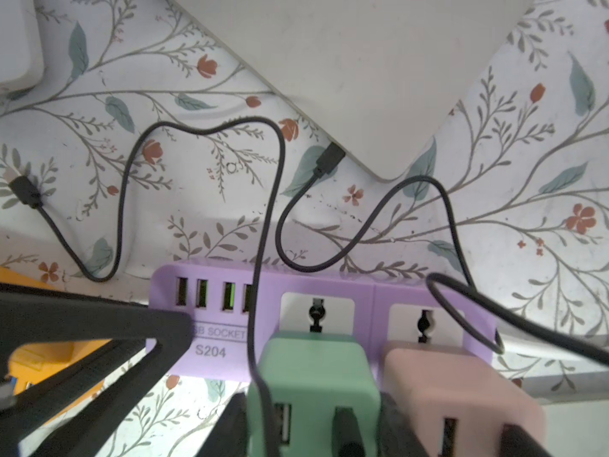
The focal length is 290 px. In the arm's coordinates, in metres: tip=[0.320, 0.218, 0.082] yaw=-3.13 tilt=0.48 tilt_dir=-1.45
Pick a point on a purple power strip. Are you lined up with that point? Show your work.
Purple power strip: pixel (217, 353)
Going straight down, the gripper lands at: (313, 412)
Gap right in the picture ≈ -0.046 m
Gap up in the picture ≈ 0.006 m
Picture right, in the arm's axes = (cos(yaw), sin(yaw)) = (cos(-3.13), sin(-3.13)) = (-1.000, -0.012)
Picture up, in the arm's axes = (-sin(yaw), cos(yaw)) = (0.012, -1.000)
Move = gap right × picture right + gap up × picture up = -0.046 × (-1.000, -0.012) + 0.006 × (0.012, -1.000) = (0.046, -0.005) m
Target = tip + move = (0.320, 0.218) + (0.046, -0.005) = (0.366, 0.213) m
Length of the move = √(0.046² + (-0.005)²) = 0.046 m
Lined up (within 0.02 m)? 0.046 ≥ 0.02, so no
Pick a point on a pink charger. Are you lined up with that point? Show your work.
Pink charger: pixel (450, 388)
Going straight down, the gripper lands at: (313, 412)
Gap right in the picture ≈ 0.045 m
Gap up in the picture ≈ 0.008 m
Picture right, in the arm's axes = (cos(yaw), sin(yaw)) = (cos(-3.13), sin(-3.13)) = (-1.000, -0.012)
Picture up, in the arm's axes = (-sin(yaw), cos(yaw)) = (0.012, -1.000)
Move = gap right × picture right + gap up × picture up = 0.045 × (-1.000, -0.012) + 0.008 × (0.012, -1.000) = (-0.045, -0.009) m
Target = tip + move = (0.320, 0.218) + (-0.045, -0.009) = (0.275, 0.209) m
Length of the move = √((-0.045)² + (-0.009)²) = 0.046 m
Lined up (within 0.02 m)? 0.046 ≥ 0.02, so no
